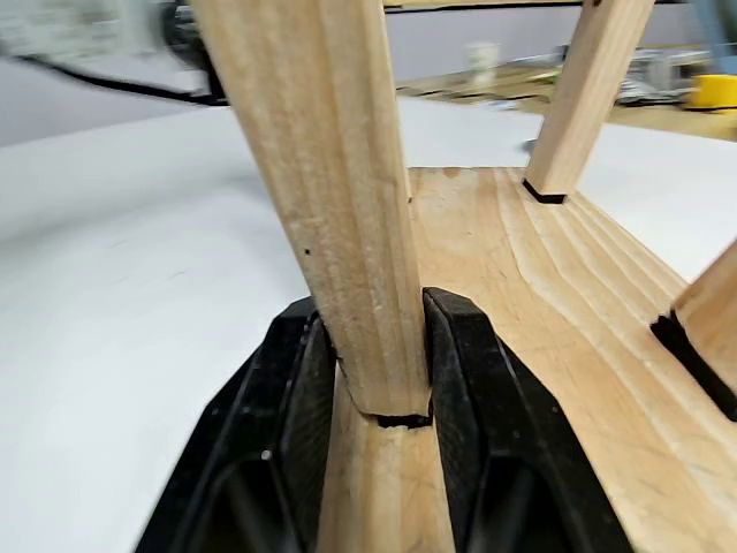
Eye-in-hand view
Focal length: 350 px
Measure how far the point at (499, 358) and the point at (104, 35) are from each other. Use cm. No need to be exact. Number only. 30
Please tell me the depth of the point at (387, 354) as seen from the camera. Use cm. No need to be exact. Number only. 8
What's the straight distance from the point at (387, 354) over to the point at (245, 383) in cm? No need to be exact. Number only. 3
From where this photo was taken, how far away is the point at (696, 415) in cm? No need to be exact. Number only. 10
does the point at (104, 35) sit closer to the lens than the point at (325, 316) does no
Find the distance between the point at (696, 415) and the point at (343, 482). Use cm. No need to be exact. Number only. 10
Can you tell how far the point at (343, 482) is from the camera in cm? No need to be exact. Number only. 9
